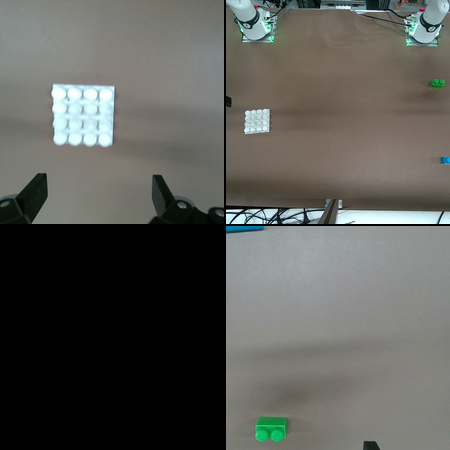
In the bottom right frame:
How far should the jaws open to grab the green brick at 271,428 (millimeters)? A rough figure will do. Just the number. 65
please estimate depth for the green brick at 271,428
I need it in millimeters. A rough figure will do. Just the number. 533
